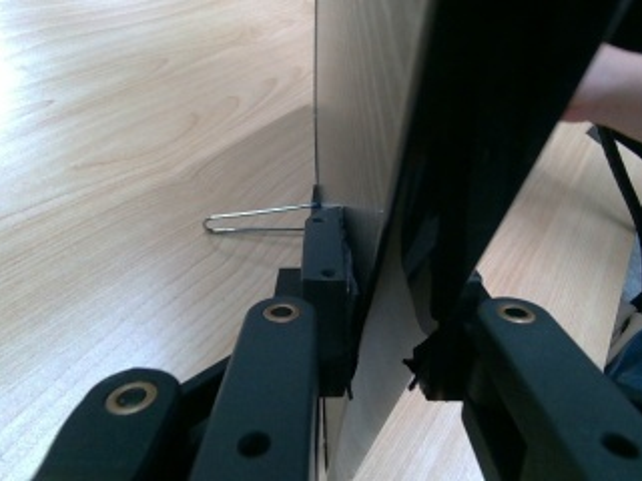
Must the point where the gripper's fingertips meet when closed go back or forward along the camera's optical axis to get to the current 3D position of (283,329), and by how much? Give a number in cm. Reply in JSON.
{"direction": "back", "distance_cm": 3.9}

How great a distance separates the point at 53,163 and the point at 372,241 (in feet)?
0.87

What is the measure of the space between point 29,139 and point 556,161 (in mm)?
474

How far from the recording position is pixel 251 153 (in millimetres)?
326

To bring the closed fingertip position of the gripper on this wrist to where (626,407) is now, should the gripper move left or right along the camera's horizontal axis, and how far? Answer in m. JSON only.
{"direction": "right", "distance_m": 0.027}

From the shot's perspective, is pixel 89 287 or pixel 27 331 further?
pixel 89 287

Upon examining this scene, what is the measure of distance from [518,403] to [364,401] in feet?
0.15

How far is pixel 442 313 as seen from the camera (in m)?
0.07

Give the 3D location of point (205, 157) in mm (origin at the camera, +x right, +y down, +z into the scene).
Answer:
(-81, -59, 309)

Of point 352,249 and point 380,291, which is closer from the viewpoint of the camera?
point 380,291

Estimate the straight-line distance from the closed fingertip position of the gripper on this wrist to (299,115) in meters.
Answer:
0.28

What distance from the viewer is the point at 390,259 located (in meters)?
0.07

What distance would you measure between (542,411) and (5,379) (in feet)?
0.74

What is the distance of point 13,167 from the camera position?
0.845 feet

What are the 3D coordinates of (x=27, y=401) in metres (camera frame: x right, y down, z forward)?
(-0.131, 0.072, 0.195)

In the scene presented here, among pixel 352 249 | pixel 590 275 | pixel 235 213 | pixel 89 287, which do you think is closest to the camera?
pixel 352 249

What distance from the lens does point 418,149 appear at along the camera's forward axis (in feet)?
0.17

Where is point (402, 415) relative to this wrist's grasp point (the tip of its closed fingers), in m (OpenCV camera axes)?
(0.035, 0.098, 0.136)

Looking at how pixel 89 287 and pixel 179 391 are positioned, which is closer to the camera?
pixel 179 391

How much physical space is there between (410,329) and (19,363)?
0.20 meters

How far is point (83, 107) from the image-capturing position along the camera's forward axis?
30.1 cm

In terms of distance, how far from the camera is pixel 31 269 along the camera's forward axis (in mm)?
228

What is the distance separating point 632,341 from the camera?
1.147 feet

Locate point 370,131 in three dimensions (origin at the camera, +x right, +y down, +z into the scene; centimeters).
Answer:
(0.8, -1.8, 7.3)

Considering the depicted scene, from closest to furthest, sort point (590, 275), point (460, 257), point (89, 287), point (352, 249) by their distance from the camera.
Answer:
point (460, 257)
point (352, 249)
point (89, 287)
point (590, 275)

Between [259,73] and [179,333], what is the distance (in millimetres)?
250

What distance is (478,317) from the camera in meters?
0.07
